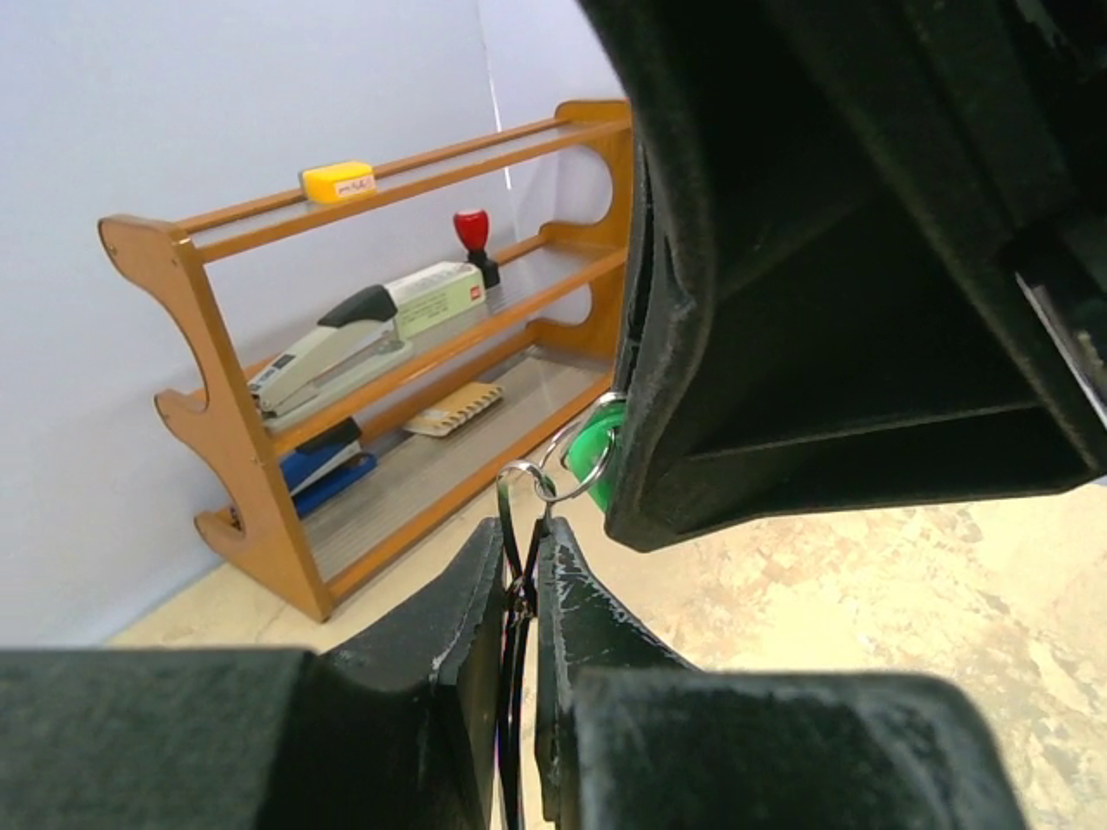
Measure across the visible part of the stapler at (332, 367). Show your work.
True span ≈ 5.4 cm
Endpoints: (311, 331), (348, 394)
Apparent span = √((348 - 311)² + (394 - 331)²) = 73 px
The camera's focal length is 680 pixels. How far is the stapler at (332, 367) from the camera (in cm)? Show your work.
Depth = focal length · true span / apparent span = 680 · 5.4 / 73 = 50.3 cm
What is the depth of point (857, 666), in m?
0.428
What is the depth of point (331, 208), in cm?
44.7
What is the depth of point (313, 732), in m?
0.032
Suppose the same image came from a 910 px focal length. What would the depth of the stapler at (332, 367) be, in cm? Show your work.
Depth = focal length · true span / apparent span = 910 · 5.4 / 73 = 67.3 cm
